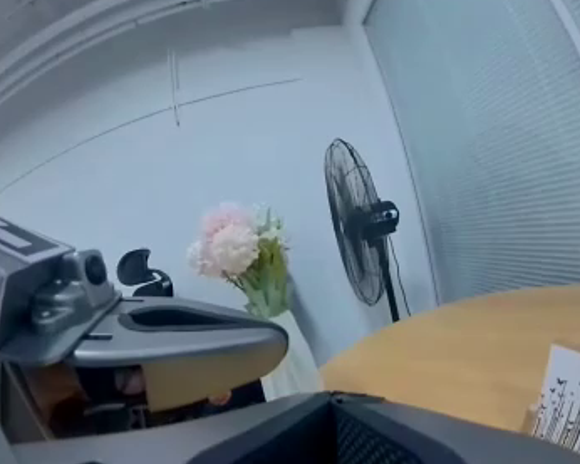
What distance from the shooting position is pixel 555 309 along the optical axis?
375 millimetres

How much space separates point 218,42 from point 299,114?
877 millimetres

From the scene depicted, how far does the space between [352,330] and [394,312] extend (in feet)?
1.757

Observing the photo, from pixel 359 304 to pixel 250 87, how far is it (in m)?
1.645

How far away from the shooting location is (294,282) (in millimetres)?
1582

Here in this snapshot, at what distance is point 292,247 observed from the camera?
1593 millimetres

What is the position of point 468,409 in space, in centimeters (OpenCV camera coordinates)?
(24.4, 24.6, 24.4)

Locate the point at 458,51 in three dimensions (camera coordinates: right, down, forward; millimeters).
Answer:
(647, -766, 787)

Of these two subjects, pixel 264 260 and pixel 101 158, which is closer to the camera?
pixel 264 260

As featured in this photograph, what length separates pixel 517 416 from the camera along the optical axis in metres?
0.192

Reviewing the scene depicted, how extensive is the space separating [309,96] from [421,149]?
852mm

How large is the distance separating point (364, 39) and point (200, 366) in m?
2.005

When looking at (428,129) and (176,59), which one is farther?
(176,59)

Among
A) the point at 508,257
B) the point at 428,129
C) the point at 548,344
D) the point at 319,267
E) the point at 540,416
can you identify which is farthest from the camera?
the point at 319,267

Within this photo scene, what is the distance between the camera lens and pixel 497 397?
0.240m

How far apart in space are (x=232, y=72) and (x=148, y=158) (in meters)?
0.815

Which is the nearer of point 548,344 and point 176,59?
point 548,344

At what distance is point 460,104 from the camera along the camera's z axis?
2.881 ft

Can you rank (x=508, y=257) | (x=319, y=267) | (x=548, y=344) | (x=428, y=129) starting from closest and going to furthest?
(x=548, y=344)
(x=508, y=257)
(x=428, y=129)
(x=319, y=267)

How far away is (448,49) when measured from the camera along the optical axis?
2.748 ft

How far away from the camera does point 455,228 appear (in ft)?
3.586

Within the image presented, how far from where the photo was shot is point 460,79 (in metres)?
0.832

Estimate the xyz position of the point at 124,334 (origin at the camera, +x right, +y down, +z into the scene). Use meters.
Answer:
(-0.079, 0.045, 0.104)
